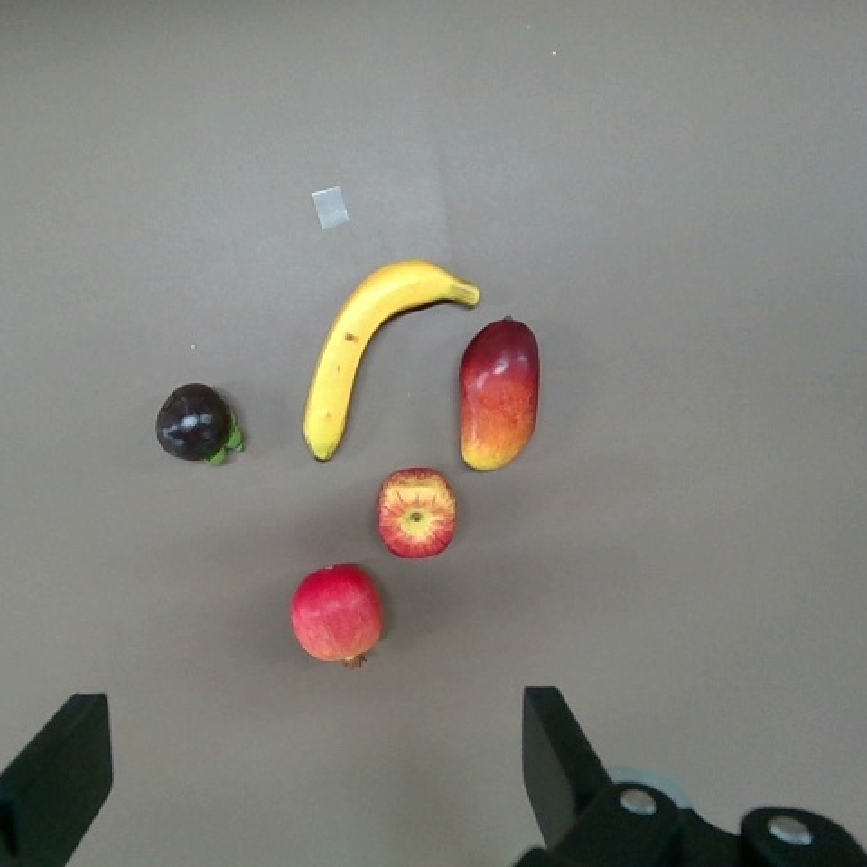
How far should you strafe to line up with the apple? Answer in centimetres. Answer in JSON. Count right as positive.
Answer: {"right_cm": 5}
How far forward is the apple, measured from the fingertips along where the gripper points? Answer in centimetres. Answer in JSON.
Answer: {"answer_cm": 39}
